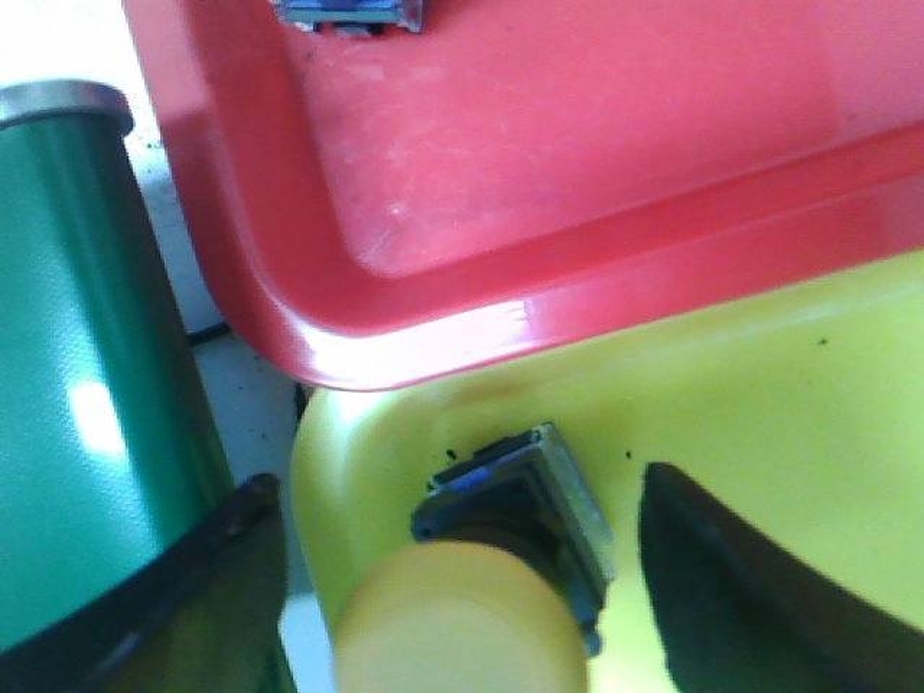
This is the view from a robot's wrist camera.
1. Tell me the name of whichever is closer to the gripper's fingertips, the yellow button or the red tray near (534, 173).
yellow button
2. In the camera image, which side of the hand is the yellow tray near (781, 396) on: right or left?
right
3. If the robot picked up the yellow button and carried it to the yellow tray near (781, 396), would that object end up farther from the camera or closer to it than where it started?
farther
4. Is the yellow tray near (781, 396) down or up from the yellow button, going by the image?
up
